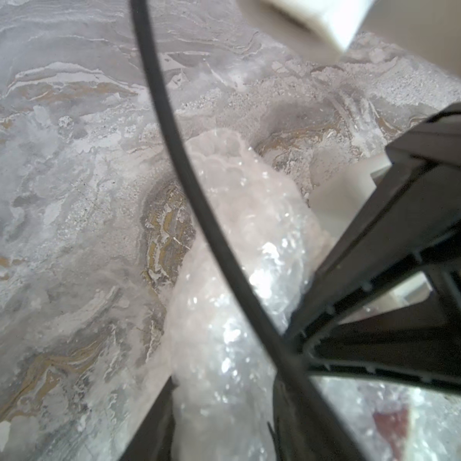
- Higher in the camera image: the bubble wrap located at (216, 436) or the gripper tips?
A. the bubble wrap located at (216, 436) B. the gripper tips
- B.
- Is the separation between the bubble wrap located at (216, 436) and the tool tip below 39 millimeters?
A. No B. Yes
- B.
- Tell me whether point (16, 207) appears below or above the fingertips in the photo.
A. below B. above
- B.
